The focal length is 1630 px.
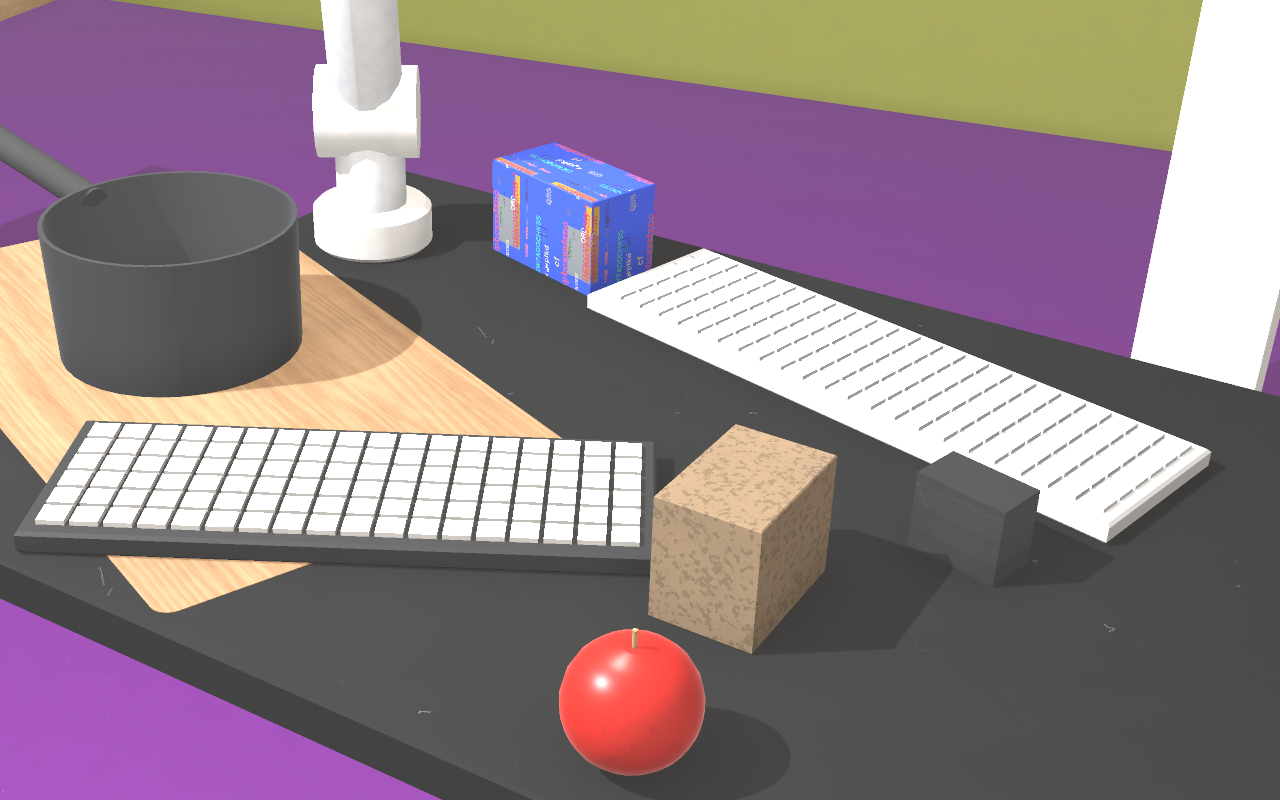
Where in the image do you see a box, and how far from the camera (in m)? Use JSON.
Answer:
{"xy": [572, 217], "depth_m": 1.224}

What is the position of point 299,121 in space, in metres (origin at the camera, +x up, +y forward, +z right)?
(0.678, 3.975, -0.829)

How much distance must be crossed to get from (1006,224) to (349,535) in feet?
9.345

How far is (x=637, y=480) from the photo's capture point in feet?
3.199

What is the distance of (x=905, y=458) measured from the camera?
1.044m

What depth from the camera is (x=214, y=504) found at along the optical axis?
93.5cm

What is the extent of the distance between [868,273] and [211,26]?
2.308 m

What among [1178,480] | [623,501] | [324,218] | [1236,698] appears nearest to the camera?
[1236,698]

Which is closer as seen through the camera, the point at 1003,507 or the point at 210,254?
the point at 1003,507

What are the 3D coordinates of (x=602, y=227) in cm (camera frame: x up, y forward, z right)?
(12.9, 121.9, -2.8)

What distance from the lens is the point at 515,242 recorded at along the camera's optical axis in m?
1.287

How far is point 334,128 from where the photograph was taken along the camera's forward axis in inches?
48.61

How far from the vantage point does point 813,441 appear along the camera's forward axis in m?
1.059

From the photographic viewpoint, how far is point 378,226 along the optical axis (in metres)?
1.265

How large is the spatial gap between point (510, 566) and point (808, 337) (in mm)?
337

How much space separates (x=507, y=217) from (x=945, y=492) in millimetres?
495

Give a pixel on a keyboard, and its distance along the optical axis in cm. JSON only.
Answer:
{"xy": [349, 498], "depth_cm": 95.1}

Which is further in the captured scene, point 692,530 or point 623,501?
point 623,501

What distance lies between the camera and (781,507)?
33.18 inches
